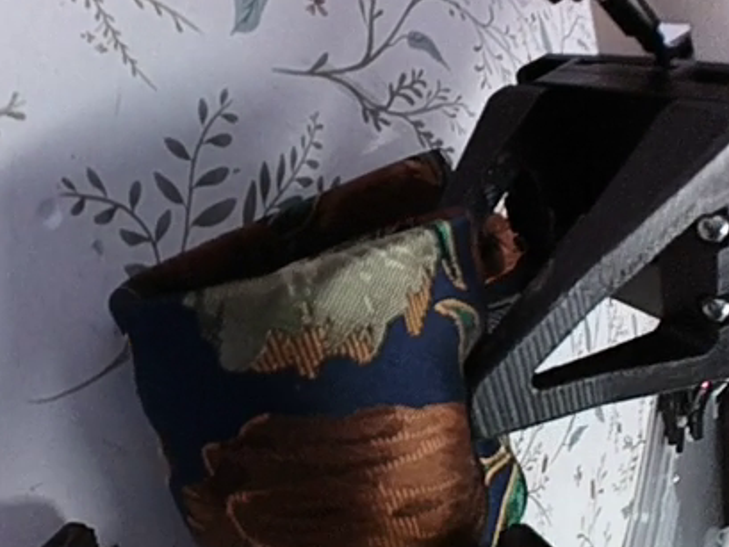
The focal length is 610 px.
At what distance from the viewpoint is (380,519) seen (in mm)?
79

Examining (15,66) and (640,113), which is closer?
(15,66)

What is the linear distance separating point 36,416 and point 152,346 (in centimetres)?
3.3

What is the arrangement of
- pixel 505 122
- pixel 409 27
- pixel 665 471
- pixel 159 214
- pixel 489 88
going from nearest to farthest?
pixel 159 214, pixel 505 122, pixel 409 27, pixel 489 88, pixel 665 471

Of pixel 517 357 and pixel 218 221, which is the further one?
pixel 218 221

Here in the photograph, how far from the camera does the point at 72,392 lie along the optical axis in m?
0.097

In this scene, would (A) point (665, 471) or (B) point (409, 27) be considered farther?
(A) point (665, 471)

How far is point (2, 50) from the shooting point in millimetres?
93

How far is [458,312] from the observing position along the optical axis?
8.9 centimetres

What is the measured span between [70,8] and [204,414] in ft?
0.285

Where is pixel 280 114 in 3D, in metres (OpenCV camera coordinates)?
(-0.021, -0.040, 0.149)

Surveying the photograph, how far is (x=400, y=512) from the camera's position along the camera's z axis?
0.080 meters

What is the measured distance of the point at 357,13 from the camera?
186 mm

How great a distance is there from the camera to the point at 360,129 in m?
0.176

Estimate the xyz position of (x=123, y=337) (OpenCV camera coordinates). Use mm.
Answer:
(-45, 12, 107)

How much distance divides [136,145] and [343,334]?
0.068m

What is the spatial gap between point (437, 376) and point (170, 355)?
3.7 cm

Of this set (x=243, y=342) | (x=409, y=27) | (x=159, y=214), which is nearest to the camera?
(x=243, y=342)

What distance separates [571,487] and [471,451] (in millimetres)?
206

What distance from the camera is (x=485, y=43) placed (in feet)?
0.870

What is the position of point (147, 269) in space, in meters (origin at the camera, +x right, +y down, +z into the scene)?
(-0.041, -0.001, 0.111)

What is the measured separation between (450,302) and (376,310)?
0.015 metres

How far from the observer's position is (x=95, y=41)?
109 millimetres
